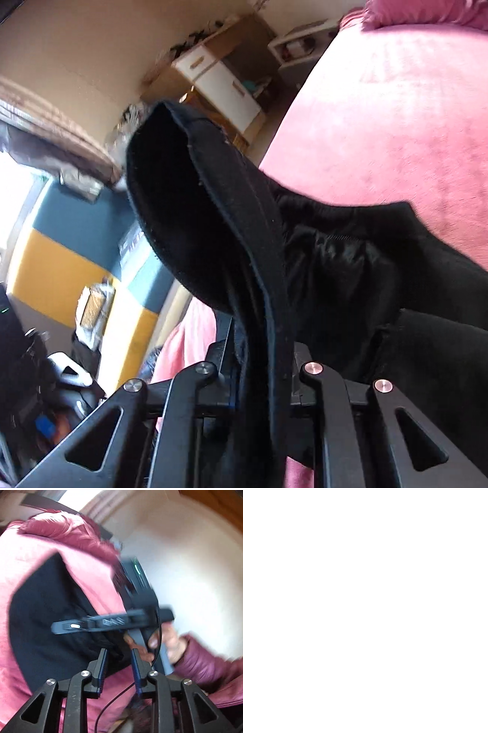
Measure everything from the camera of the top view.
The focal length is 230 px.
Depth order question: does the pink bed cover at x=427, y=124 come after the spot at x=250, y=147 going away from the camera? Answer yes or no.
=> no
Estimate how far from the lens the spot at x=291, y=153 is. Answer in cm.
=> 33.3 centimetres
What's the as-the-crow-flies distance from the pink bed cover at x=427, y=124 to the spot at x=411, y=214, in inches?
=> 6.1 inches
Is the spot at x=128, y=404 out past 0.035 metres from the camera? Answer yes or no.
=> yes
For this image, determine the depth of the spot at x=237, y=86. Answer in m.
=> 1.217 metres
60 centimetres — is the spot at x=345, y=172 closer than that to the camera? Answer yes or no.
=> yes
